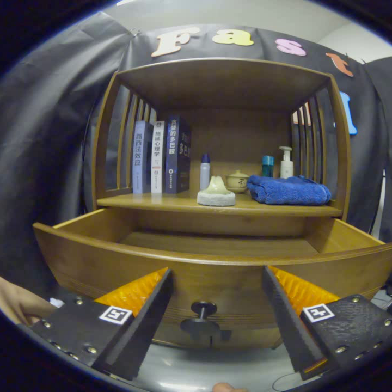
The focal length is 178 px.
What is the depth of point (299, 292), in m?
0.10
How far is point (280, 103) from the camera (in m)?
0.52
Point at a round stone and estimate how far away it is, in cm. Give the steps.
Position in the image: (216, 197)
Edge pixels: (200, 190), (232, 191)
Apparent span = √((232 - 200)² + (191 - 190)²) = 32 px
Physical span ≈ 6.2 cm
Distance from the camera = focal length × physical span / apparent span = 178 × 6.2 / 32 = 34.5 cm
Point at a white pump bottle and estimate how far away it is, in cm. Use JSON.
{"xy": [286, 162], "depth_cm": 56.4}
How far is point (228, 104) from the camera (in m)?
0.56
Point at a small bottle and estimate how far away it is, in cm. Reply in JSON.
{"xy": [205, 171], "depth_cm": 56.8}
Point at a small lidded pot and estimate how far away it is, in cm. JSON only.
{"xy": [237, 181], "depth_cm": 55.4}
